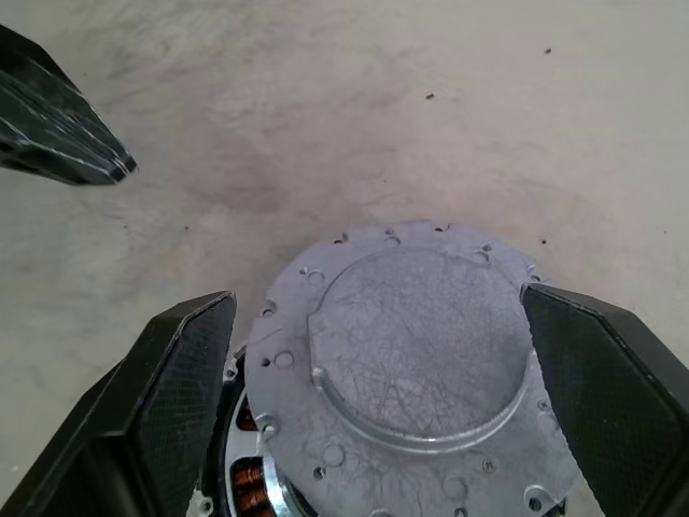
distance camera to the surface at (568, 205): 165 millimeters
camera-nearest of the surface at (117, 311) and the lid at (403, 372): the lid at (403, 372)
est. distance the lid at (403, 372) to the surface at (514, 453): 28 millimeters
the surface at (212, 405) distance from viewpoint: 82 millimeters
distance camera to the surface at (364, 219): 175 millimeters
the surface at (221, 271) behind the surface at (514, 453) (depth): 84 millimeters
